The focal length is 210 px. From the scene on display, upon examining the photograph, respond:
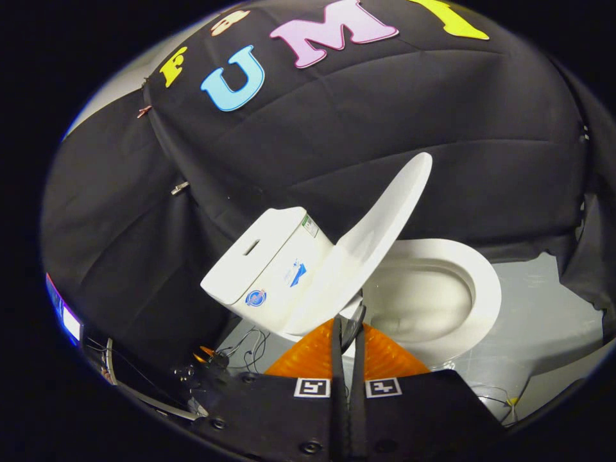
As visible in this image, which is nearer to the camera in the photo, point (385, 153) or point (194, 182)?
point (385, 153)

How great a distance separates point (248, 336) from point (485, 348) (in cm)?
132.1

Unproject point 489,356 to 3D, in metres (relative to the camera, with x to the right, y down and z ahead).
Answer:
(0.527, 0.447, 0.338)

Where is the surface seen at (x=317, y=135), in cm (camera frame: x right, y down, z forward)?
(2.0, -37.6, 65.7)

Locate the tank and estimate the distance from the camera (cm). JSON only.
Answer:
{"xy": [266, 256], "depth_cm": 51.3}

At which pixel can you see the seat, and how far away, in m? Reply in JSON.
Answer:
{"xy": [484, 289], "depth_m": 0.265}

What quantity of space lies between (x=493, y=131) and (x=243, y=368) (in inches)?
68.45

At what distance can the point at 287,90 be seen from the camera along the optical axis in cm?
55.9

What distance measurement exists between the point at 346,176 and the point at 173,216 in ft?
3.31

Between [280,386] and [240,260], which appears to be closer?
[280,386]

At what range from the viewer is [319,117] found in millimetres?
599

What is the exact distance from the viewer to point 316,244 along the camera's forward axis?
639 millimetres

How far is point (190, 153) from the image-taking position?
1005 mm

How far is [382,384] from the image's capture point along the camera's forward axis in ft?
0.20

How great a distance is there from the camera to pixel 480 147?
41.5 centimetres

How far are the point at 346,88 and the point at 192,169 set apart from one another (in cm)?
98.1

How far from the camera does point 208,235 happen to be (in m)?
1.25

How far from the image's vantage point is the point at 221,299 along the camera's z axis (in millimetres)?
456

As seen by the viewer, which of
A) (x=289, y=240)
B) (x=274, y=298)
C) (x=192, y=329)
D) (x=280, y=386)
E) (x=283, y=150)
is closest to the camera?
(x=280, y=386)

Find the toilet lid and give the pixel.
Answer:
(375, 237)
